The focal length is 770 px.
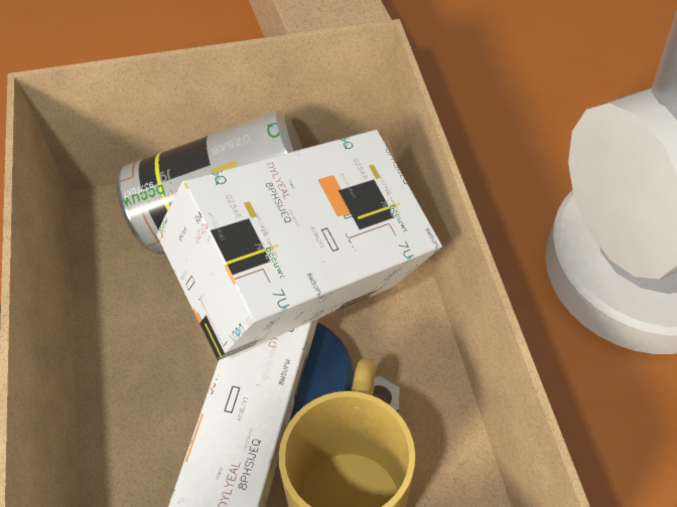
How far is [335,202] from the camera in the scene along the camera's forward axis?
413 millimetres

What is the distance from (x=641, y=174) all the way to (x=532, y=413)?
0.148 meters

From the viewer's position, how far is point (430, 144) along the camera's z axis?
19.54 inches

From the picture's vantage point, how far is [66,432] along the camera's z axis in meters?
0.473

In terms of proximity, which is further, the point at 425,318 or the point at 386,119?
the point at 386,119

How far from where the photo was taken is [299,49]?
534 millimetres

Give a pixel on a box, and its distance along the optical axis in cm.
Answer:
[293,238], 39.3 cm

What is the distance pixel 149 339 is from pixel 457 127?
0.300 meters

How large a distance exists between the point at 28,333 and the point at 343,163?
197mm

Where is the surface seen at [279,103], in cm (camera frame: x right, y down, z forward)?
(-4.3, -11.1, 57.1)

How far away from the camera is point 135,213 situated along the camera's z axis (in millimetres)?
519

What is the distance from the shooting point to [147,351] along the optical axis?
1.722ft

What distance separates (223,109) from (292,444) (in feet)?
0.867

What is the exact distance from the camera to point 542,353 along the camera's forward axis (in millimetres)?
523

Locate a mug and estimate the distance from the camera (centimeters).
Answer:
(348, 450), 47.3 centimeters

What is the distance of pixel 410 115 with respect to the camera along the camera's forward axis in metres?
0.537

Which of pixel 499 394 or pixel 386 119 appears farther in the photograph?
pixel 386 119

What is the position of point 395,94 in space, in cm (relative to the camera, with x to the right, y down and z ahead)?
(4.2, -11.8, 57.2)

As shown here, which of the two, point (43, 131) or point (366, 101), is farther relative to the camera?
point (366, 101)
